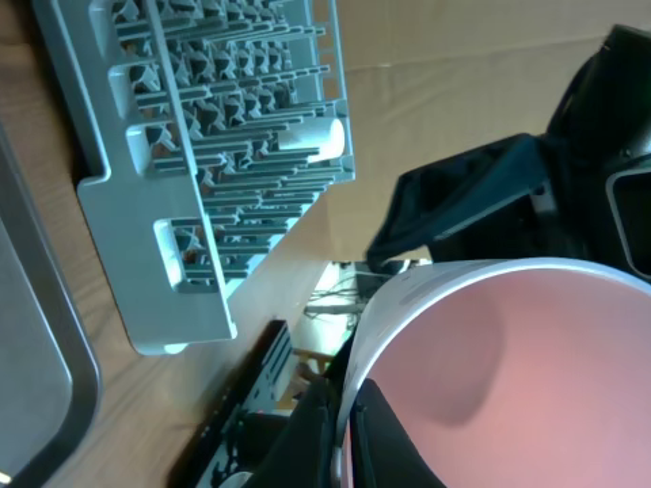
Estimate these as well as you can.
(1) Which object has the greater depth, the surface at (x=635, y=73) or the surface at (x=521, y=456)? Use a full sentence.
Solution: Looking at the surface at (x=635, y=73) and the surface at (x=521, y=456), the one further back is the surface at (x=635, y=73).
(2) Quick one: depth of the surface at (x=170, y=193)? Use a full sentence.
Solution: The z-distance from the camera to the surface at (x=170, y=193) is 0.323 metres.
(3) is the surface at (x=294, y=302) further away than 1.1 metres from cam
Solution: Nope.
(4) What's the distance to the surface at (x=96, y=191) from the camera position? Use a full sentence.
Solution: From the look of it, the surface at (x=96, y=191) is 0.335 metres from the camera.
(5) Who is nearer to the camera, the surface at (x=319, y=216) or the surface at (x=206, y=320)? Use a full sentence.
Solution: Between the surface at (x=319, y=216) and the surface at (x=206, y=320), the one more in the foreground is the surface at (x=206, y=320).
